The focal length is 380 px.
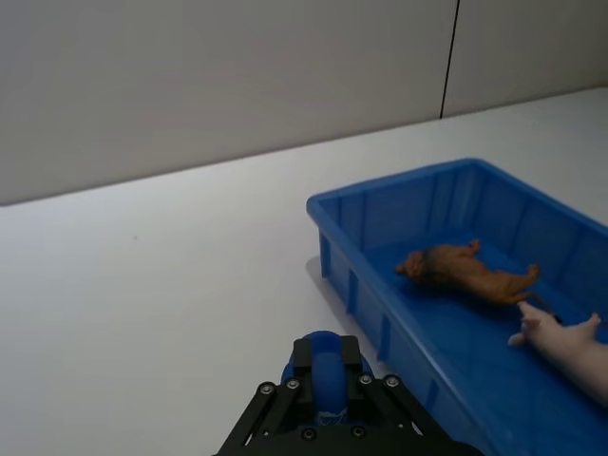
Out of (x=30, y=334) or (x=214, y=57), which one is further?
(x=214, y=57)

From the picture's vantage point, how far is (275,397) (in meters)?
0.140

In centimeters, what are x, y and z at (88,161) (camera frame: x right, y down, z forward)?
(-25.2, -7.1, 43.2)

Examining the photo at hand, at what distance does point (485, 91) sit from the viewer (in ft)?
2.102

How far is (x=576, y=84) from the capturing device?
0.716 meters

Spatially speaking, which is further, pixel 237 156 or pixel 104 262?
pixel 237 156

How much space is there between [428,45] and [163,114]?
0.390m

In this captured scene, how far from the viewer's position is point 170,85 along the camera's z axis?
428mm

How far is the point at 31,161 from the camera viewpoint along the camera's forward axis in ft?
1.331

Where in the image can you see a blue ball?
(323,363)

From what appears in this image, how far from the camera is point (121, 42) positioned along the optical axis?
38.6 centimetres

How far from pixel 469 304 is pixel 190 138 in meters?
0.368

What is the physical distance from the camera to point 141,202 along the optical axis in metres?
0.426

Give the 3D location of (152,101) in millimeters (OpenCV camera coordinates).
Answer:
(-176, -139, 428)

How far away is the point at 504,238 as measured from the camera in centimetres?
32.7

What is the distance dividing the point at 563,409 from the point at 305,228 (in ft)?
0.819

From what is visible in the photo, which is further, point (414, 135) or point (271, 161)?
point (414, 135)

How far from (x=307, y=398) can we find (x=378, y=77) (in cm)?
49.9
